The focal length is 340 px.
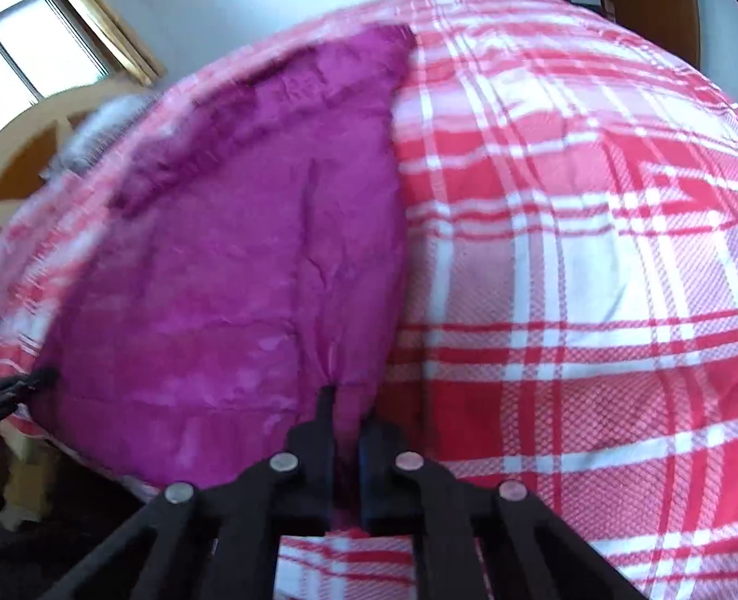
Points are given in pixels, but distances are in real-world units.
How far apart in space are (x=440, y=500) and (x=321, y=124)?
0.862 ft

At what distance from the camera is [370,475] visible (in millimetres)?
74

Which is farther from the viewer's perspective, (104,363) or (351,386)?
(104,363)

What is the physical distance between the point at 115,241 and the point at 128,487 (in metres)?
0.26

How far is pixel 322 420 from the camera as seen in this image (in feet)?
0.31

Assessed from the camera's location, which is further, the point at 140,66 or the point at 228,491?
the point at 140,66

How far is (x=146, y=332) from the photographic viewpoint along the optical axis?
0.19 m

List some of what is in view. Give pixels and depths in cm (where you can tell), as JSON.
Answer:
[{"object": "jacket", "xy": [240, 268], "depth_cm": 18.5}, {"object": "window", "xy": [21, 48]}]

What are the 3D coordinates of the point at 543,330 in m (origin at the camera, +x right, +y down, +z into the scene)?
(0.070, 0.011, 0.121)

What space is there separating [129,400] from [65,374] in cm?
13.0

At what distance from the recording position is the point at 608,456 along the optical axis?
0.09m

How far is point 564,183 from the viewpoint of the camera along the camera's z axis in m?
0.14

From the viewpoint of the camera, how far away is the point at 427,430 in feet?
0.38

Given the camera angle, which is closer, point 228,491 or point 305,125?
point 228,491

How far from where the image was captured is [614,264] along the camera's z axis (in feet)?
0.40

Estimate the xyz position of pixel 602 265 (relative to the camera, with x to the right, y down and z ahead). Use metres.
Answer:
(0.105, -0.016, 0.123)

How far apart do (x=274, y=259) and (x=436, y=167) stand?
107 millimetres

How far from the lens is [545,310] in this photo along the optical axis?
0.12 metres
